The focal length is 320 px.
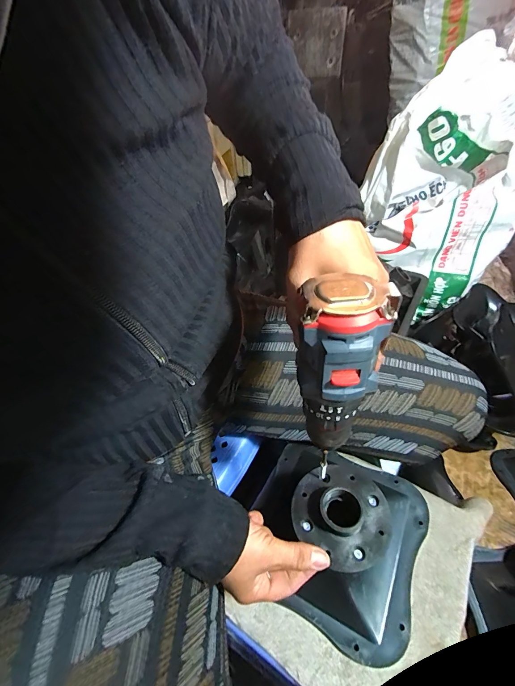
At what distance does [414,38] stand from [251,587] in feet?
5.497

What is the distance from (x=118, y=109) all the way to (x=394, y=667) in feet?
1.604

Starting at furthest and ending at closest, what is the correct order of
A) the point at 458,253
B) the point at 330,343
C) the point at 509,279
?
the point at 509,279 > the point at 458,253 > the point at 330,343

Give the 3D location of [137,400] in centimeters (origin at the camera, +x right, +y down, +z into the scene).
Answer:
(-9.3, 4.5, 25.2)

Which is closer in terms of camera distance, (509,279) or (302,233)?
(302,233)

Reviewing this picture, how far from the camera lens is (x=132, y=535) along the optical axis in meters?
0.245

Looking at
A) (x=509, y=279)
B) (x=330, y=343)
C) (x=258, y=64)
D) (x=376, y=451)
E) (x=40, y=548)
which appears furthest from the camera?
(x=509, y=279)

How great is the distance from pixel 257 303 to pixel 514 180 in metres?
0.665

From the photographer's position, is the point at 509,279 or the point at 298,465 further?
the point at 509,279

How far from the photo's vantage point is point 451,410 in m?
0.386

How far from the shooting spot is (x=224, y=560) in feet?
0.870

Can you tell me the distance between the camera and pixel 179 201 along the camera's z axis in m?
0.198

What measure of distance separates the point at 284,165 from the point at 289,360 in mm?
223

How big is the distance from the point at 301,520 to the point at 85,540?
195 mm

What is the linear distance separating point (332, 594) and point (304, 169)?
1.340 feet

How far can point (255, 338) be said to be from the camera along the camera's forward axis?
42.6 cm

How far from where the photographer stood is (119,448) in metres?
0.287

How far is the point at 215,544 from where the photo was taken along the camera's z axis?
0.863ft

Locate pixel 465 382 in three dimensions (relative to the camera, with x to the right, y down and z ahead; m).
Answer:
(0.255, 0.048, 0.398)

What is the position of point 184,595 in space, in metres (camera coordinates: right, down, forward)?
(-0.060, 0.208, 0.267)

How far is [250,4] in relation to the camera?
0.229 meters

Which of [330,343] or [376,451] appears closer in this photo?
[330,343]

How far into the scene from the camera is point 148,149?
0.598 ft
